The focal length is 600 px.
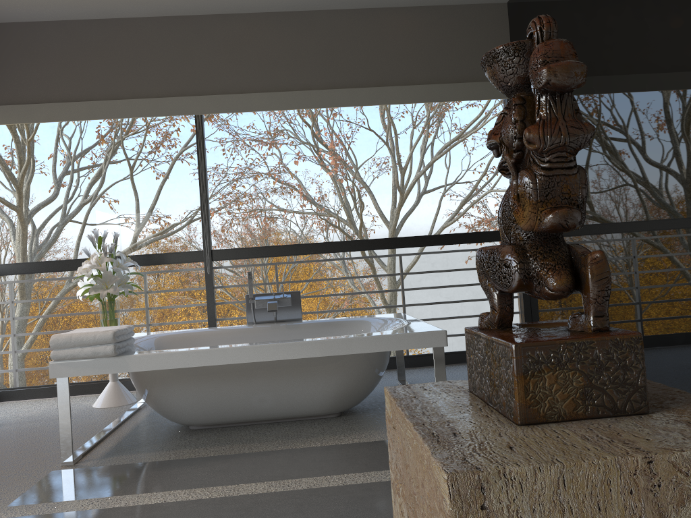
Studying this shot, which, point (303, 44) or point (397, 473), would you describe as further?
point (303, 44)

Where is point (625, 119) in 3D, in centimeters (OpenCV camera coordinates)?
(158, -76, 338)

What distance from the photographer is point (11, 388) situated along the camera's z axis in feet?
15.4

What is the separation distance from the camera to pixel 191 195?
6.76m

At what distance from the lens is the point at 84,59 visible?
4.80 metres

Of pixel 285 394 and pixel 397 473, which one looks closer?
pixel 397 473

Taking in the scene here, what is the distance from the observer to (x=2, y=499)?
8.09 ft

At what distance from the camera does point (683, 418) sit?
1.68 feet

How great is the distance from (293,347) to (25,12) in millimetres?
3605

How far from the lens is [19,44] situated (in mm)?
4768

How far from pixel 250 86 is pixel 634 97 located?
2898 mm

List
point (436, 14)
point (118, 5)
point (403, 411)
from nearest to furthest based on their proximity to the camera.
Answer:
point (403, 411), point (118, 5), point (436, 14)

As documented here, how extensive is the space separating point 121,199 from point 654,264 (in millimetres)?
5551

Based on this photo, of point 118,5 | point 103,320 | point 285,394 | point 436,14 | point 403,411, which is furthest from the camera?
point 436,14

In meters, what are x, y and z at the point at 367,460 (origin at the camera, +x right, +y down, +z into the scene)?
(0.10, 0.91, 2.64)

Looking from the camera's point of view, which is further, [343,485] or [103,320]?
[103,320]

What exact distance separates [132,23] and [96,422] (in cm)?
311

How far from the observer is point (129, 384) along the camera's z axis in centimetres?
477

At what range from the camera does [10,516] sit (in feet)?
7.44

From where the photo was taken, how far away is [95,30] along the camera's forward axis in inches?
189

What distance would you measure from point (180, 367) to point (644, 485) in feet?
8.96

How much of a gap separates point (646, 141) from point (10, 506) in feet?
11.3

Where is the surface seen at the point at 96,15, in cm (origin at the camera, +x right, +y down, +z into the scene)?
(-198, -189, 475)
